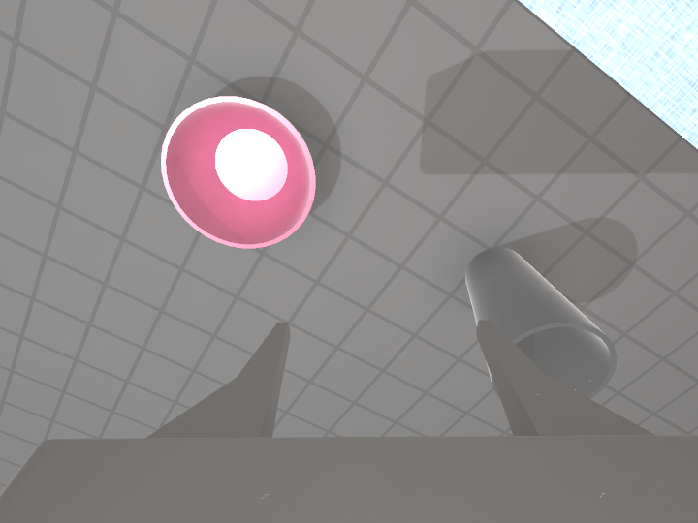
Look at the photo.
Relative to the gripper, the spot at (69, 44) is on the left.
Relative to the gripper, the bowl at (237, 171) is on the left.
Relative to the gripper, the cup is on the right.
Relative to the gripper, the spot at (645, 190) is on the right.
